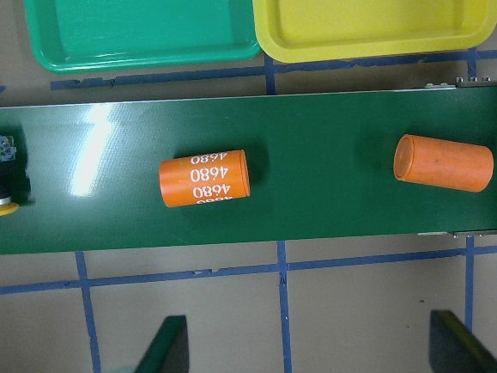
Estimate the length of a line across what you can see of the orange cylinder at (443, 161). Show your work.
Real size ≈ 4.4 cm
Edge pixels: (440, 186), (447, 141)
Apparent size = √((447 − 440)² + (186 − 141)²) = 46 px
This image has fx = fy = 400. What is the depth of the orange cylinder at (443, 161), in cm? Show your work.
Depth = focal length × real size / apparent size = 400 × 4.4 / 46 = 38.3 cm
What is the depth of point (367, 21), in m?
0.452
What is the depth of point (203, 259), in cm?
49.4
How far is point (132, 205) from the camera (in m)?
0.409
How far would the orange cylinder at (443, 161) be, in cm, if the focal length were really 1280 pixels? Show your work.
Depth = focal length × real size / apparent size = 1280 × 4.4 / 46 = 122.4 cm
